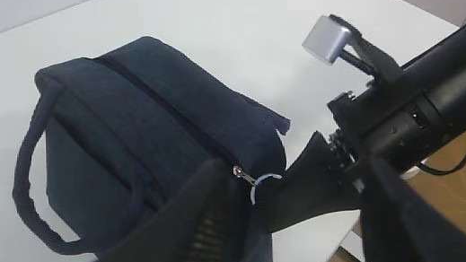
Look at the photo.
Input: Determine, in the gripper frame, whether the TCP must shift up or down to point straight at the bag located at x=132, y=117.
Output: down
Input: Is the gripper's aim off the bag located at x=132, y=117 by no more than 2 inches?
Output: no
